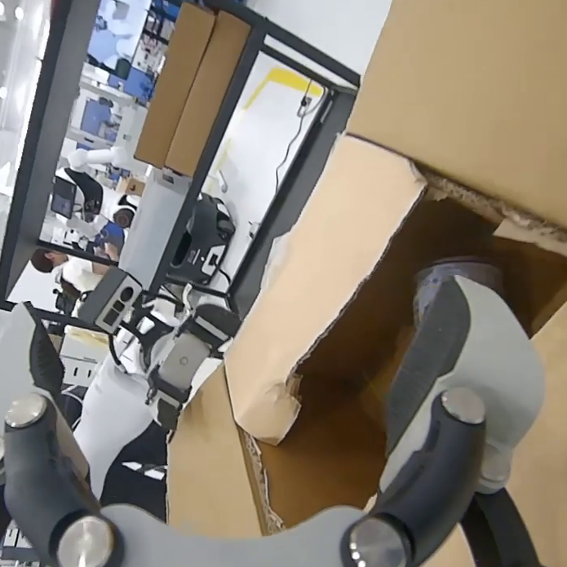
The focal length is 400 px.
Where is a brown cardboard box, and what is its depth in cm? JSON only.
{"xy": [224, 47], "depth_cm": 69.3}
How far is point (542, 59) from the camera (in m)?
0.15
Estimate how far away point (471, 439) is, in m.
0.07
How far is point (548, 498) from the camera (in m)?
0.13
